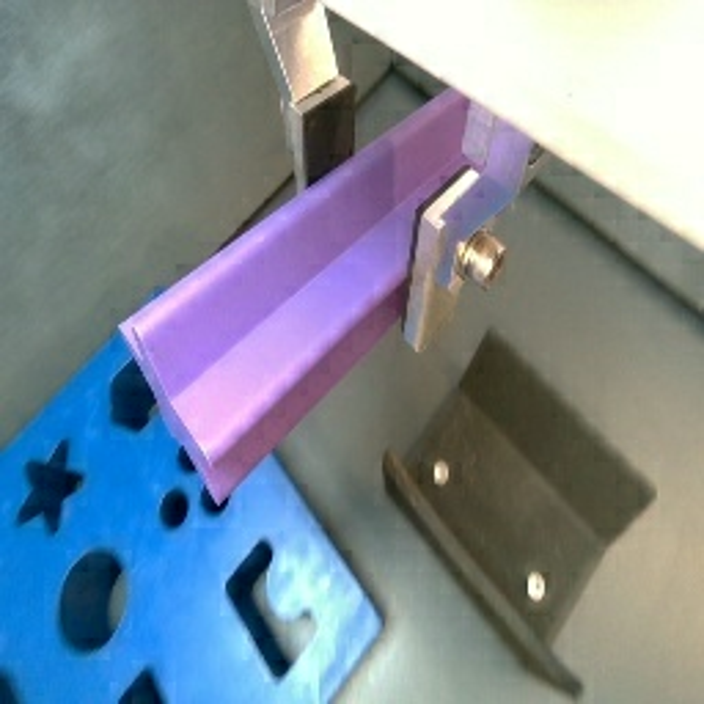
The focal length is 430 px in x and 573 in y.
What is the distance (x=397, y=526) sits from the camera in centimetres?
29.1

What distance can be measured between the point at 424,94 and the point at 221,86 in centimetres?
18.4

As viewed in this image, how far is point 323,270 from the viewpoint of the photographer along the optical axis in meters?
0.129

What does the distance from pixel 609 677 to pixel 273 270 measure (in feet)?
0.895

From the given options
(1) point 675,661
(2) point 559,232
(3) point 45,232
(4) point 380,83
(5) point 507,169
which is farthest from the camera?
(4) point 380,83

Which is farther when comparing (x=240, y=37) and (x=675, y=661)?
(x=240, y=37)

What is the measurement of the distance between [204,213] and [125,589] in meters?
0.222

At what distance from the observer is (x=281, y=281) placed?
119 mm

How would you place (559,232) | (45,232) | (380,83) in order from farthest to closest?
(380,83) → (559,232) → (45,232)

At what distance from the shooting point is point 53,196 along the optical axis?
31.1 cm

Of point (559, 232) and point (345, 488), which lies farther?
point (559, 232)

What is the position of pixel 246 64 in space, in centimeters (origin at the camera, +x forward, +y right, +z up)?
(35.3, -8.0, 18.0)

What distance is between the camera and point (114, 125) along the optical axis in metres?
0.320

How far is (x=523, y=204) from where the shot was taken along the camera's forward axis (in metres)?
0.357

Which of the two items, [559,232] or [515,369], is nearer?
[515,369]

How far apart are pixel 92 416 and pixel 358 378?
18.6 centimetres

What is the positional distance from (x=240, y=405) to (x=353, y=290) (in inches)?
1.61

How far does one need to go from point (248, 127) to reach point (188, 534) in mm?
249

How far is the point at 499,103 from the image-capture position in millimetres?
71

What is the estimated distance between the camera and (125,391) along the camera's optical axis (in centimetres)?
30.6

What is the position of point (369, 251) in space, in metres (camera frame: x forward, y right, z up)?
(0.132, 0.008, 0.024)

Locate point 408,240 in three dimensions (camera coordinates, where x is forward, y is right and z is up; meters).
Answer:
(0.135, 0.020, 0.027)

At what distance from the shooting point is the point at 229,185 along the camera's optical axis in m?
0.363
